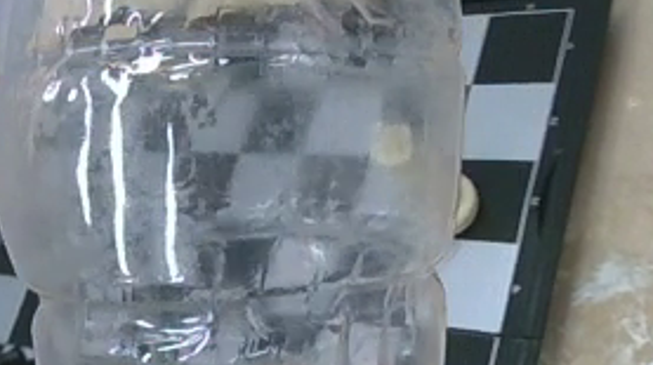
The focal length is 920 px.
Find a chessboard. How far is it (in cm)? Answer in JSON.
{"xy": [536, 34], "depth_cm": 37.8}
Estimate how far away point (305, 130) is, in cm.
9.1
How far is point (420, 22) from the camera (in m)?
0.098
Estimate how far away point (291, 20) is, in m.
0.090
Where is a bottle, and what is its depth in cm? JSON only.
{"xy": [227, 100], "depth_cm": 8.9}
